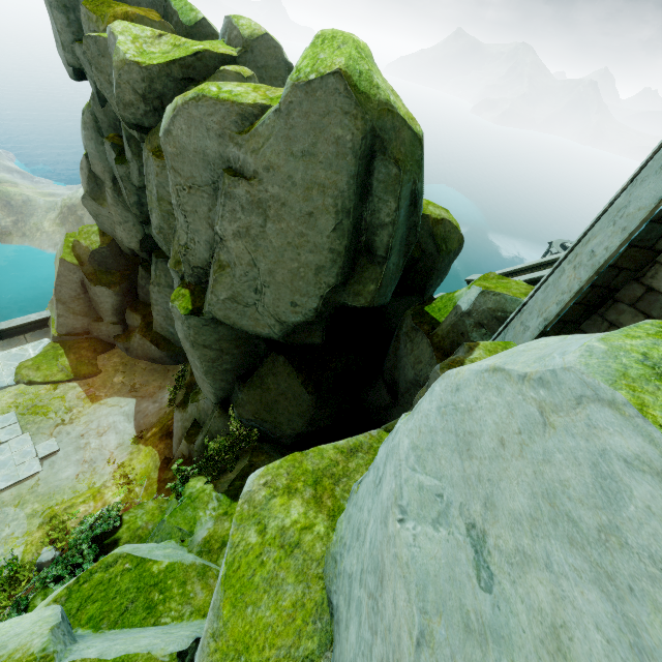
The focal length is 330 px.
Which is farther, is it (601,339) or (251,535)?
(251,535)

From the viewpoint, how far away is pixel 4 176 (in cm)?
5244

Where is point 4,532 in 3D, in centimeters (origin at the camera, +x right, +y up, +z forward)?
(-1331, -821, 1350)

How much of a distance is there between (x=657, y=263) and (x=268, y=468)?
6076 mm

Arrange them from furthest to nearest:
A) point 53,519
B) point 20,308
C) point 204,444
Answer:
1. point 20,308
2. point 53,519
3. point 204,444

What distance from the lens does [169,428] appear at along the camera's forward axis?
51.6 feet

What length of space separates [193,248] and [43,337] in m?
21.0

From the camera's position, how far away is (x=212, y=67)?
904 cm

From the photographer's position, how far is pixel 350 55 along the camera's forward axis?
5.07 m

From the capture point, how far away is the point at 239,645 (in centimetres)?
286

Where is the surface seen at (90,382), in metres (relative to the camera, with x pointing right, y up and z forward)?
(-13.92, -2.96, 19.16)

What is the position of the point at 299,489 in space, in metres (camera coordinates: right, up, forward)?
(-0.35, -1.76, 3.66)

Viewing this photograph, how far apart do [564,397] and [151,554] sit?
7.66 meters

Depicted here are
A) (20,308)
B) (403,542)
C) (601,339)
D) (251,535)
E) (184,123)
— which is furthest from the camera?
(20,308)

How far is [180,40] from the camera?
361 inches

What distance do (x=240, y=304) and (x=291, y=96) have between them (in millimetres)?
3998

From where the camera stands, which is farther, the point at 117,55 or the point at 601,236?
the point at 117,55

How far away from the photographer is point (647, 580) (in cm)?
118

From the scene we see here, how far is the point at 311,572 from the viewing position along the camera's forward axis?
123 inches

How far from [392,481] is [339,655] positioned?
1437 mm

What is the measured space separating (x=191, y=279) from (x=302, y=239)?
11.2 ft

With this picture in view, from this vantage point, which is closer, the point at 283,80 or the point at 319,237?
the point at 319,237

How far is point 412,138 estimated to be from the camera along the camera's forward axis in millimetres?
6016
